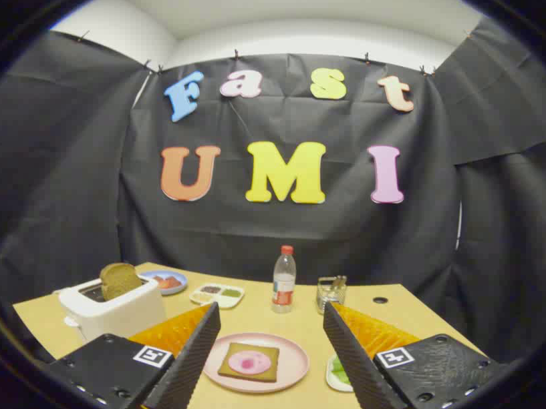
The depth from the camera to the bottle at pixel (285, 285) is 56 cm.
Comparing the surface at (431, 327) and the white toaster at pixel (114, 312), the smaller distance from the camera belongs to the white toaster at pixel (114, 312).
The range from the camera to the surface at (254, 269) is 96 cm.
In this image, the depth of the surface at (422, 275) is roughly 84 cm.
